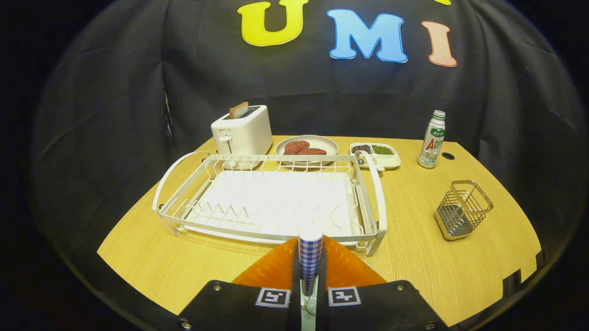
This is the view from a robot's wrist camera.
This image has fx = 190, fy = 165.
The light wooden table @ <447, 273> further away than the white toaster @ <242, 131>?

No

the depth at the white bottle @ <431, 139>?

I'd say 44.1 cm.

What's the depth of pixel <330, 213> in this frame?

It's roughly 37.0 cm from the lens.

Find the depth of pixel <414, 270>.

Roughly 21.4 cm from the viewpoint.

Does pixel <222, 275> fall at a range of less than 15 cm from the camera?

No

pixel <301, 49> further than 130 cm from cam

No

